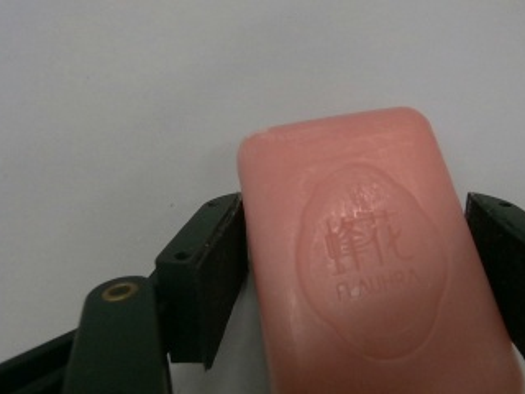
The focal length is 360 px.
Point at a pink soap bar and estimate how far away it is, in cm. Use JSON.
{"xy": [383, 324], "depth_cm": 7.3}
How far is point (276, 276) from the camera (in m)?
0.08
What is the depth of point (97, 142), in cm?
11.7
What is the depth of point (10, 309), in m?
0.10
